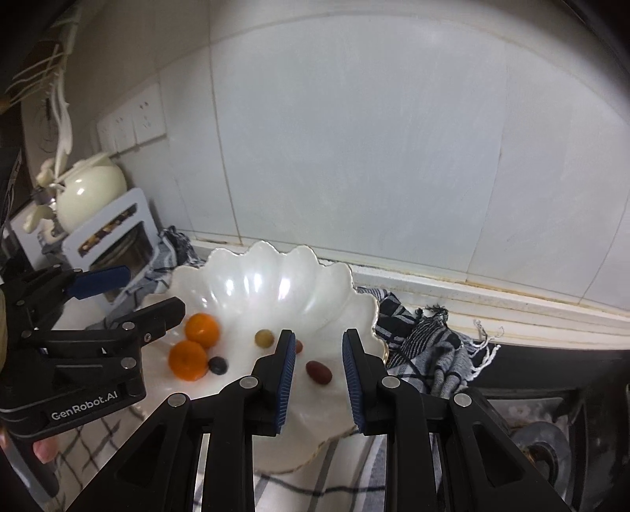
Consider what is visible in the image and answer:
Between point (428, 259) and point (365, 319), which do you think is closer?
point (365, 319)

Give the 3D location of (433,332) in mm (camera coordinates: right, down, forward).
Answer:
(125, 68, 240)

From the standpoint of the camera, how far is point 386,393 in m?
0.072

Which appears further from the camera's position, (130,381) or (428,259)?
(428,259)

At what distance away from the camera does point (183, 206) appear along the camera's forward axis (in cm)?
36.4

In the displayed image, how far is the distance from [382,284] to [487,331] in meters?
0.173

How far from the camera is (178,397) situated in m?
0.064

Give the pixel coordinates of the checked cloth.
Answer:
(429, 347)

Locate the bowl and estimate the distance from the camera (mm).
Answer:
[265,279], 326 mm

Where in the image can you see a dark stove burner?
(543, 445)

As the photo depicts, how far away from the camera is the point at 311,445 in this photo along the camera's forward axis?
0.503 ft

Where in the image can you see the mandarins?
(202, 330)

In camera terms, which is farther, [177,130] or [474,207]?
[177,130]

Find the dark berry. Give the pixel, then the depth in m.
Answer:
[217, 365], 0.239 m

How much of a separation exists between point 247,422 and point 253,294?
0.269 metres

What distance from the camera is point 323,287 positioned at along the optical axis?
30.5 cm

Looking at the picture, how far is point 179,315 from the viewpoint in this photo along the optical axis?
130 millimetres

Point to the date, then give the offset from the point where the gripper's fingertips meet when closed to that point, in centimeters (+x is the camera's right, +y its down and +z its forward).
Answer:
[318, 372], offset (-0.2, 6.8, 10.5)

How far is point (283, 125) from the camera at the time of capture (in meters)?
0.238

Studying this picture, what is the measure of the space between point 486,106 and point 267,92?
0.233m

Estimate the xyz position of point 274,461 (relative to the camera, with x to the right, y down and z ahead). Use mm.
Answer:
(-33, 143, 138)

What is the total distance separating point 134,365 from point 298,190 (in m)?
0.260

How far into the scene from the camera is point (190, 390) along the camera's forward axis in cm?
22.1
